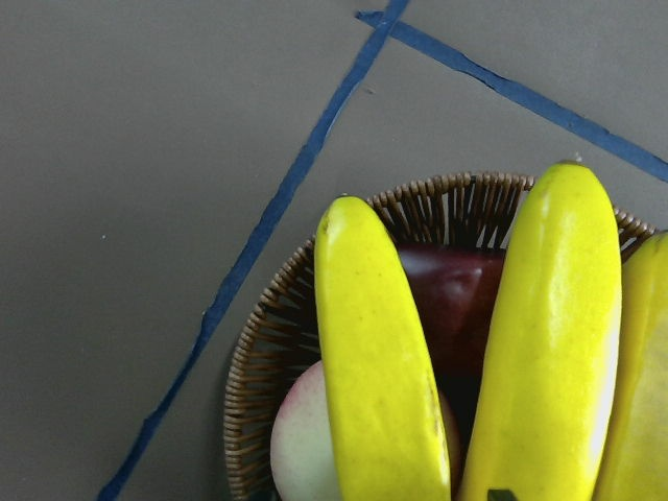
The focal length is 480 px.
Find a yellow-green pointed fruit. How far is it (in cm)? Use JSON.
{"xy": [386, 422], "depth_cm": 15.4}
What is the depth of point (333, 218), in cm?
18.8
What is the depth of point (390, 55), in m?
0.266
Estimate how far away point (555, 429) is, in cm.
15.0
